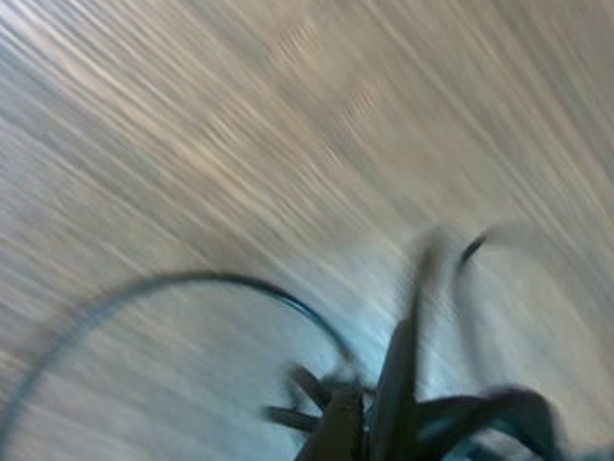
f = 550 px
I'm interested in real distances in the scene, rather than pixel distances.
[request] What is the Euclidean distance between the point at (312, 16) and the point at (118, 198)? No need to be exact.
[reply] 10 cm
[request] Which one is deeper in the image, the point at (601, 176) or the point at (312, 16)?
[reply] The point at (601, 176)
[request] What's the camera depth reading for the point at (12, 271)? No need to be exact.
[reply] 20 cm
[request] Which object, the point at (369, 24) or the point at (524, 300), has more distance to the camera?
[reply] The point at (524, 300)
